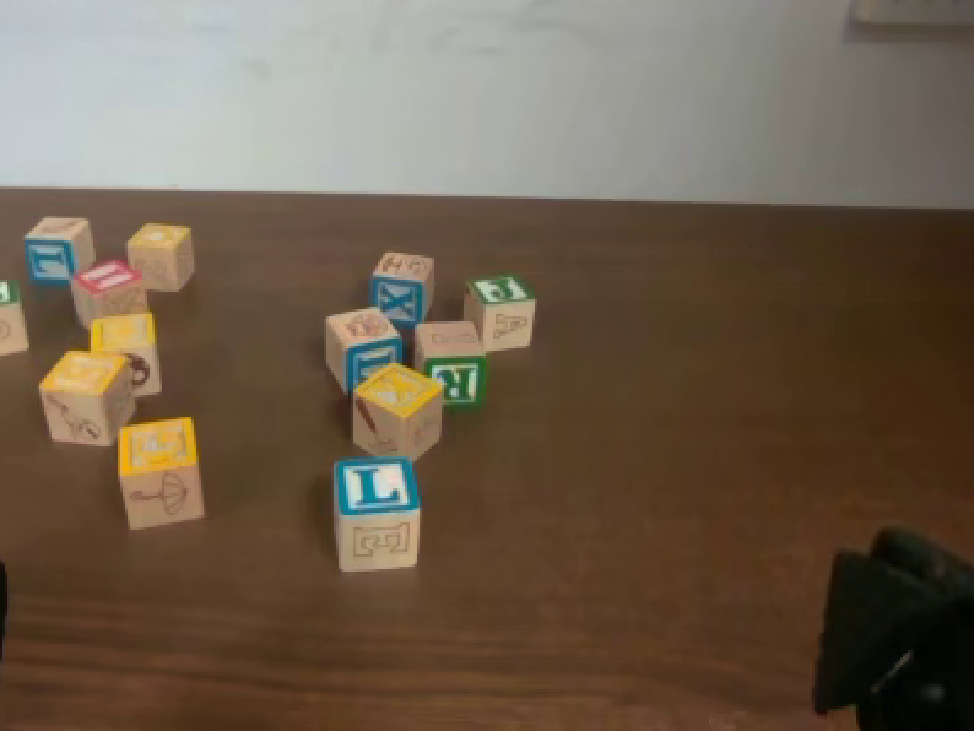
**How wide is the cube at (374, 482), for grasping purposes? Give it in centimetres.**
3.0 cm

**What's the distance to the yellow block at (158, 447) from the camera position? Give it in centimetres.**
32.5 cm

**depth from camera for the cube at (374, 482)
Give it in centimetres.**
30.9 cm

